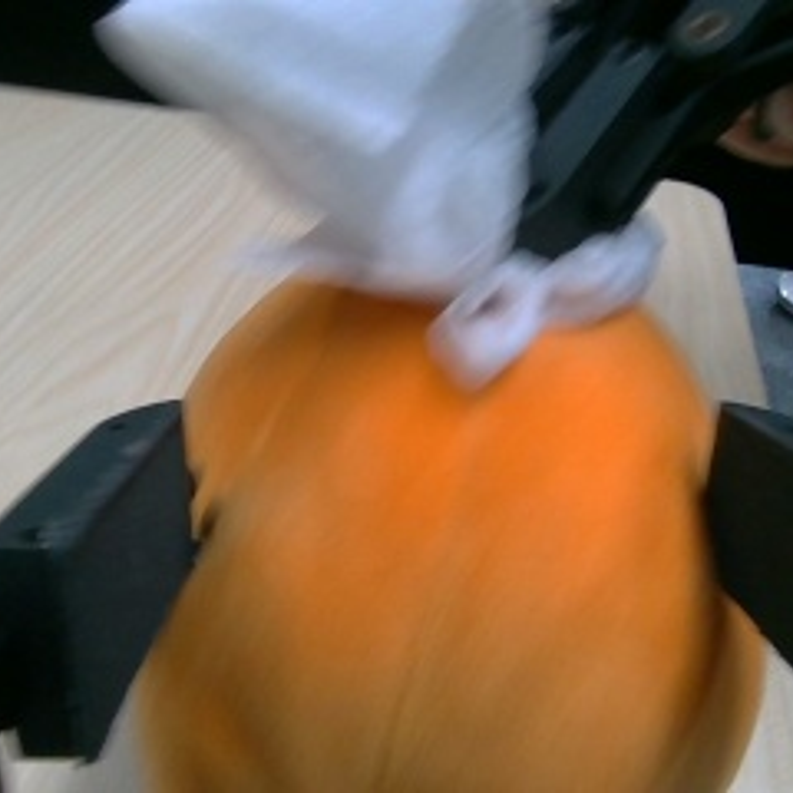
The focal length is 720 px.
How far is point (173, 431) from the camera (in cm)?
8.8
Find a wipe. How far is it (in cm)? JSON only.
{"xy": [365, 90], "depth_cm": 8.4}
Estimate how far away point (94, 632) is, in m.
0.068
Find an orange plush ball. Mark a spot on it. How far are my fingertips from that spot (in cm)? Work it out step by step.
Where the fingertips would meet: at (444, 444), depth ≈ 11.4 cm
Orange plush ball: at (454, 629), depth ≈ 7.9 cm
Forward = object depth - fingertip depth = 7.9 - 11.4 = -3.5 cm
Right of the fingertips ≈ -0.2 cm
Down from the fingertips ≈ 1.8 cm
Total distance = sqrt(forward^2 + right^2 + down^2) = sqrt((-3.5)^2 + (-0.2)^2 + 1.8^2) = 3.9 cm
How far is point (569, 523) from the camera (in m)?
0.084
